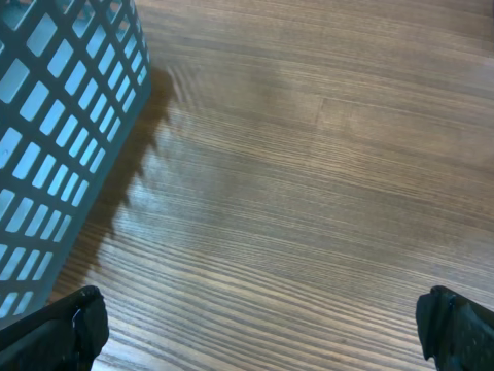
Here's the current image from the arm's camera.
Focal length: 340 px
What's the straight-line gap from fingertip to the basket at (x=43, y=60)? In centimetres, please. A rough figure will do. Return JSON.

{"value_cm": 23}

